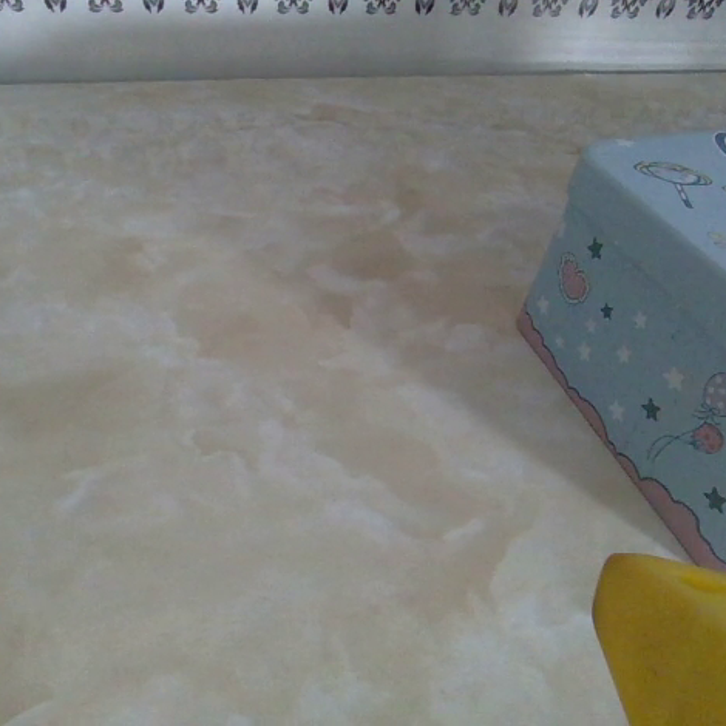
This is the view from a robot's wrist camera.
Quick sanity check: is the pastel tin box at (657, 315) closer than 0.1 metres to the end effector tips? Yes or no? No
